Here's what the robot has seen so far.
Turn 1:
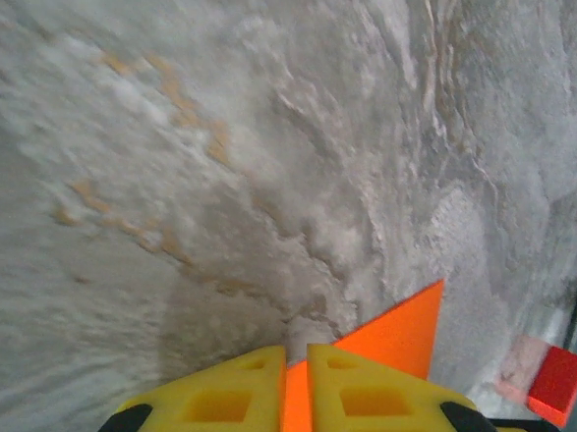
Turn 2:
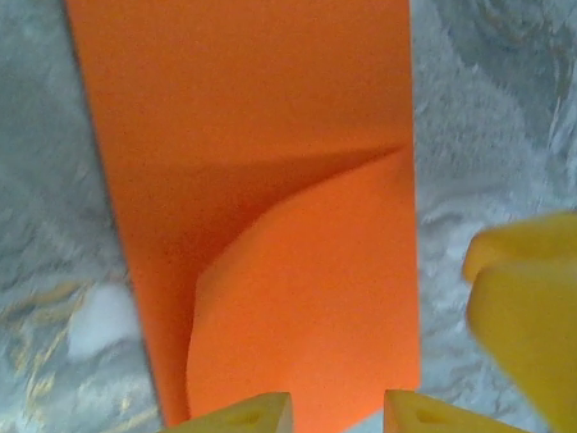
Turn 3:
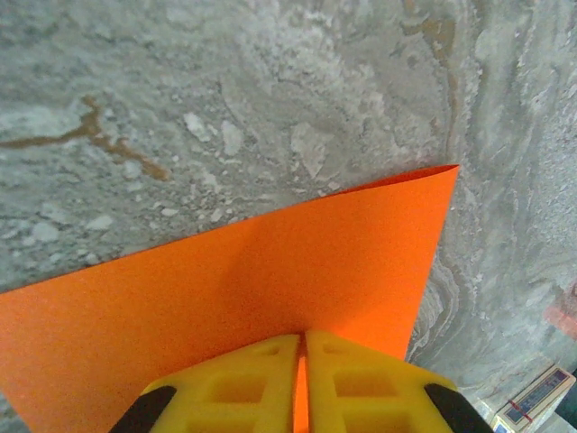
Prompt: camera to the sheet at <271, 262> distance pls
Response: Roughly 0.072 meters.

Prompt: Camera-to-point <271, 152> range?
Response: Roughly 0.061 meters.

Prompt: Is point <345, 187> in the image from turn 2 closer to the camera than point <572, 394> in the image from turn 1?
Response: Yep.

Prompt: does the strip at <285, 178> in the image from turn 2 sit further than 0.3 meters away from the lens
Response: Nope.

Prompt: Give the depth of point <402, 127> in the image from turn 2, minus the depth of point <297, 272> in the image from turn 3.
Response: 0.086 meters.

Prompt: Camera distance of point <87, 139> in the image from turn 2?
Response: Roughly 0.115 meters.

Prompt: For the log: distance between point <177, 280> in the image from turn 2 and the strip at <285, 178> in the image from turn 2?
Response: Roughly 0.040 meters.

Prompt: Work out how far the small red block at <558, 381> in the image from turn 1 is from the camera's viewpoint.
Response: Roughly 0.343 meters.

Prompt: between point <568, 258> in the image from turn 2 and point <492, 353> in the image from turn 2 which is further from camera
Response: Point <568, 258> in the image from turn 2.

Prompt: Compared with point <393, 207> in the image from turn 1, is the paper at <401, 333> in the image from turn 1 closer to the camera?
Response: Nope.

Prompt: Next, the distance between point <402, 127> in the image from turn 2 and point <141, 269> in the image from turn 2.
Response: Roughly 0.092 meters.

